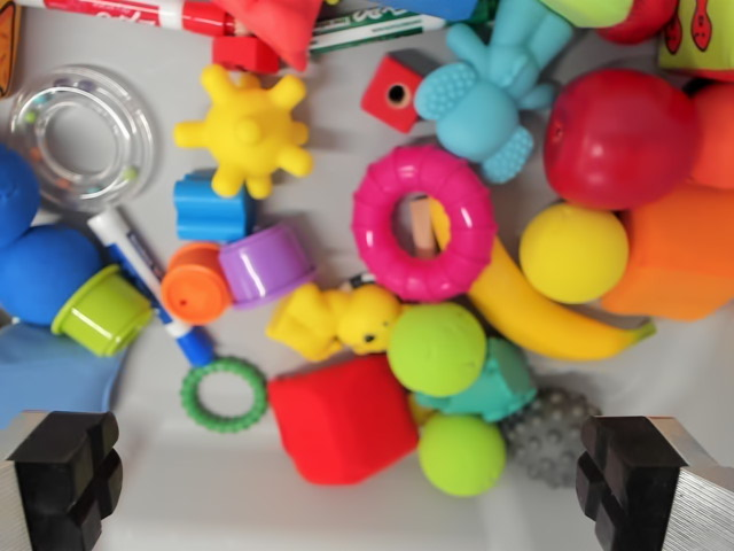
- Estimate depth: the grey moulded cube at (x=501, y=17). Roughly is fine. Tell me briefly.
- This image doesn't seem to have a grey moulded cube in it.
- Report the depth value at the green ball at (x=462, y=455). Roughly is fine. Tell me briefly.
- The z-distance from the camera to the green ball at (x=462, y=455) is 386 mm.
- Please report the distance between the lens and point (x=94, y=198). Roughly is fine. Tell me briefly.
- Point (x=94, y=198) sits 368 mm from the camera.
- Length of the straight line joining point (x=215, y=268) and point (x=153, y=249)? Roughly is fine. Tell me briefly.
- As the crow flies, point (x=215, y=268) to point (x=153, y=249) is 55 mm.
